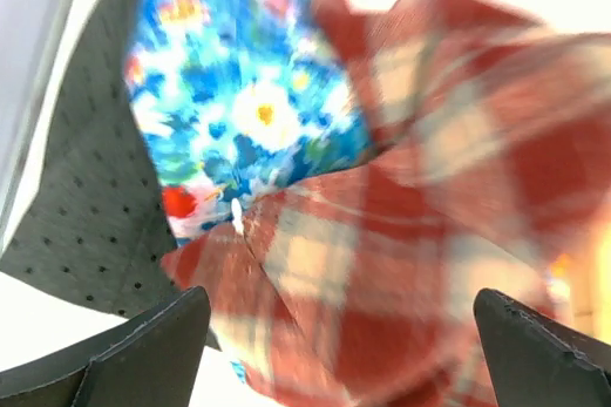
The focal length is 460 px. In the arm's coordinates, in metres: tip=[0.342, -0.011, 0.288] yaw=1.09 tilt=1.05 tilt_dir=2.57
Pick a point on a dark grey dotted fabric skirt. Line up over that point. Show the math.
Dark grey dotted fabric skirt: pixel (93, 237)
Spot straight below the gripper: (322, 305)
Error right in the picture ≈ -0.141 m
Error up in the picture ≈ 0.044 m
Picture right, in the arm's axes = (cos(yaw), sin(yaw)) = (cos(1.09), sin(1.09)) = (0.462, 0.887)
Picture up, in the arm's axes = (-sin(yaw), cos(yaw)) = (-0.887, 0.462)
Move = error right × picture right + error up × picture up = -0.141 × (0.462, 0.887) + 0.044 × (-0.887, 0.462) = (-0.104, -0.105) m
Goal = tip + move = (0.342, -0.011) + (-0.104, -0.105) = (0.238, -0.116) m
Length of the move = √((-0.104)² + (-0.105)²) = 0.148 m
Lined up before the move (within 0.02 m)? 0.148 ≥ 0.02, so no
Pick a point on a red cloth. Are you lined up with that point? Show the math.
Red cloth: pixel (507, 122)
Spot straight below the gripper: (322, 305)
Error right in the picture ≈ 0.090 m
Error up in the picture ≈ 0.093 m
Picture right, in the arm's axes = (cos(yaw), sin(yaw)) = (cos(1.09), sin(1.09)) = (0.462, 0.887)
Picture up, in the arm's axes = (-sin(yaw), cos(yaw)) = (-0.887, 0.462)
Move = error right × picture right + error up × picture up = 0.090 × (0.462, 0.887) + 0.093 × (-0.887, 0.462) = (-0.041, 0.123) m
Goal = tip + move = (0.342, -0.011) + (-0.041, 0.123) = (0.301, 0.112) m
Length of the move = √((-0.041)² + 0.123²) = 0.130 m
Lined up (within 0.02 m)? 0.130 ≥ 0.02, so no
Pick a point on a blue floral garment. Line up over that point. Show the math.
Blue floral garment: pixel (246, 112)
Spot straight below the gripper: (322, 305)
Error right in the picture ≈ -0.043 m
Error up in the picture ≈ 0.102 m
Picture right, in the arm's axes = (cos(yaw), sin(yaw)) = (cos(1.09), sin(1.09)) = (0.462, 0.887)
Picture up, in the arm's axes = (-sin(yaw), cos(yaw)) = (-0.887, 0.462)
Move = error right × picture right + error up × picture up = -0.043 × (0.462, 0.887) + 0.102 × (-0.887, 0.462) = (-0.110, 0.009) m
Goal = tip + move = (0.342, -0.011) + (-0.110, 0.009) = (0.232, -0.002) m
Length of the move = √((-0.110)² + 0.009²) = 0.110 m
Lined up before the move (within 0.02 m)? 0.110 ≥ 0.02, so no
